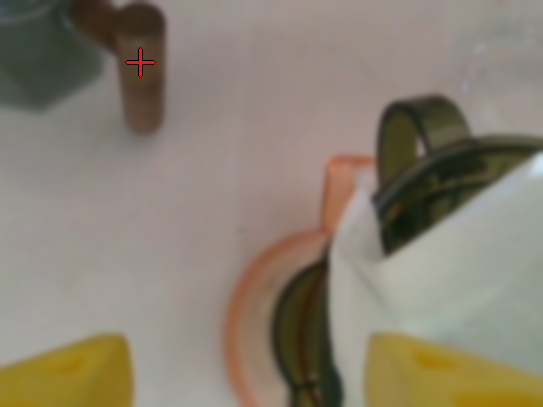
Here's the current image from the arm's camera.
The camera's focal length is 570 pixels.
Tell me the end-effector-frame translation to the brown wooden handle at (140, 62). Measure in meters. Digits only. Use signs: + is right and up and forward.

(-0.040, 0.008, 0.142)

